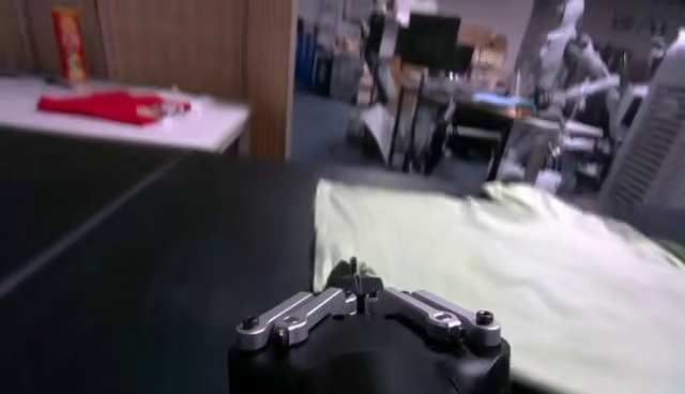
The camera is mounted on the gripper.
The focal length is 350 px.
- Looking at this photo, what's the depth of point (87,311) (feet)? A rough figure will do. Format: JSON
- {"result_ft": 1}
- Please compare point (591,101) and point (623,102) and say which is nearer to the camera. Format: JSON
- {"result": "point (623,102)"}
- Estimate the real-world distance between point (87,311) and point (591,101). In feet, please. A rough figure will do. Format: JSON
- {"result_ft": 10}
